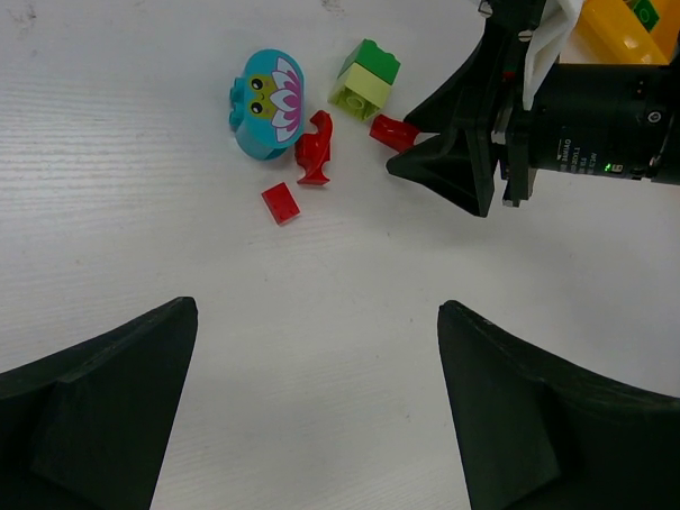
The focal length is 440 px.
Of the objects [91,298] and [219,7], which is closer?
[91,298]

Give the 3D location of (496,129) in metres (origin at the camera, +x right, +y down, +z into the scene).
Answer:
(0.074, -0.060, 0.210)

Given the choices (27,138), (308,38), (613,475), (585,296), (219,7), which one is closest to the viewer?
(613,475)

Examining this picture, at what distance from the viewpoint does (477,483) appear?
0.109 meters

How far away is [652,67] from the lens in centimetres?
20.8

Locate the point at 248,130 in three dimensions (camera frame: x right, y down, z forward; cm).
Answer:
(-5.5, -7.5, 26.5)

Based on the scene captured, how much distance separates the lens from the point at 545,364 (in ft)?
0.295

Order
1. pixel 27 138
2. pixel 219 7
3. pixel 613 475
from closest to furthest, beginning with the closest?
pixel 613 475 < pixel 27 138 < pixel 219 7

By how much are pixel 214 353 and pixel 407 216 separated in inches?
6.83

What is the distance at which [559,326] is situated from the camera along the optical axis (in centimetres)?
40.0

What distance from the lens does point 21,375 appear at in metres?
0.080

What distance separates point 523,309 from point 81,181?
349mm

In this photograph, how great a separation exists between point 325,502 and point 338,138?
0.259 meters

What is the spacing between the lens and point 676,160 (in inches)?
8.11

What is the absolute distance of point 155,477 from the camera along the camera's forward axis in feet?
0.379

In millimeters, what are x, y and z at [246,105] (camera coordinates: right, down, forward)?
(-56, -90, 263)

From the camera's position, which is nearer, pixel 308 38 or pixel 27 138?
pixel 27 138

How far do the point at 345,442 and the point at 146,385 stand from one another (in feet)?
0.762

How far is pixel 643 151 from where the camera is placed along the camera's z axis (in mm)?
211

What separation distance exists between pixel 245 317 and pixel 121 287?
0.077 meters

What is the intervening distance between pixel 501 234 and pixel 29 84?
0.352 metres

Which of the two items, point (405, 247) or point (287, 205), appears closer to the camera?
point (287, 205)

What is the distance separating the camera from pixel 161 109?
273 mm
